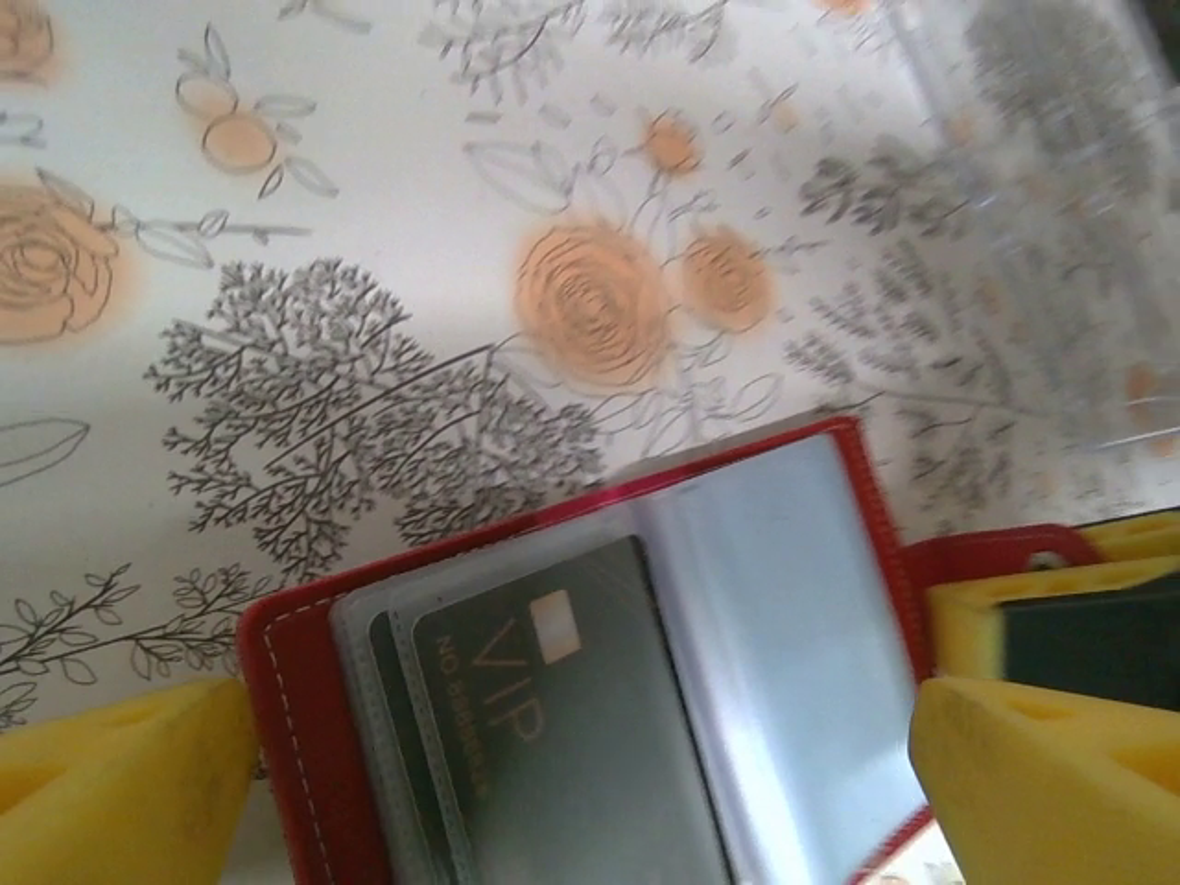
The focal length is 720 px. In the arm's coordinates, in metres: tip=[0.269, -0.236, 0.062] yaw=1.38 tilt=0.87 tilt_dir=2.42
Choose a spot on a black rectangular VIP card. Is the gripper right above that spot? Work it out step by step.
Black rectangular VIP card: at (546, 668)
Where the gripper would land: (511, 693)
Gap right in the picture ≈ 0.007 m
Gap up in the picture ≈ 0.003 m
Picture right, in the arm's axes = (cos(yaw), sin(yaw)) = (cos(1.38), sin(1.38)) = (0.190, 0.982)
Picture up, in the arm's axes = (-sin(yaw), cos(yaw)) = (-0.982, 0.190)
Move = gap right * picture right + gap up * picture up = 0.007 * (0.190, 0.982) + 0.003 * (-0.982, 0.190) = (-0.002, 0.007) m
New position = tip + move = (0.269, -0.236) + (-0.002, 0.007) = (0.267, -0.229) m
Distance to move = sqrt((-0.002)^2 + 0.007^2) = 0.007 m
Lined up (within 0.02 m)? 0.007 < 0.02, so yes
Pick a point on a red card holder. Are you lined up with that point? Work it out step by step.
Red card holder: at (284, 637)
Where the gripper would land: (511, 693)
Gap right in the picture ≈ -0.036 m
Gap up in the picture ≈ 0.009 m
Picture right, in the arm's axes = (cos(yaw), sin(yaw)) = (cos(1.38), sin(1.38)) = (0.190, 0.982)
Picture up, in the arm's axes = (-sin(yaw), cos(yaw)) = (-0.982, 0.190)
Move = gap right * picture right + gap up * picture up = -0.036 * (0.190, 0.982) + 0.009 * (-0.982, 0.190) = (-0.016, -0.034) m
New position = tip + move = (0.269, -0.236) + (-0.016, -0.034) = (0.253, -0.270) m
Distance to move = sqrt((-0.016)^2 + (-0.034)^2) = 0.038 m
Lined up (within 0.02 m)? 0.038 >= 0.02, so no
